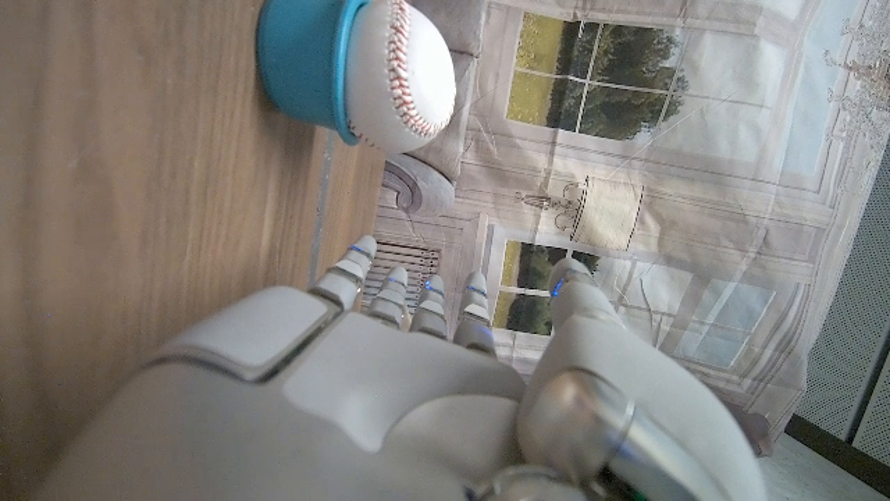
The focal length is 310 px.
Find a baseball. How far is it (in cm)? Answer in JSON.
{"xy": [399, 68], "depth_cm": 14.9}
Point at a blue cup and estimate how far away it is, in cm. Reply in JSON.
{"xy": [303, 28], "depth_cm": 14.9}
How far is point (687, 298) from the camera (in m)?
0.602
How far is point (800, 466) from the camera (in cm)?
98.8
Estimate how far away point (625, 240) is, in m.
0.580
